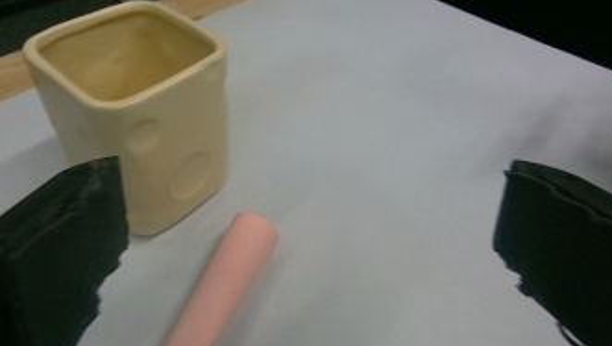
Estimate the camera's range to pixel (65, 237). Answer: The camera is 65 millimeters from pixel (65, 237).
If I'm looking through this camera, how far away is the handle seen at (217, 296)? Answer: It's about 204 millimeters away.
Estimate the distance from the camera to pixel (183, 47). Answer: Depth: 228 millimeters.
Where along the depth axis is pixel (520, 234), counting from the camera? Answer: Depth: 85 millimeters.
Estimate the depth separation of pixel (278, 211) relative to pixel (252, 237). Answer: Just about 49 millimeters.
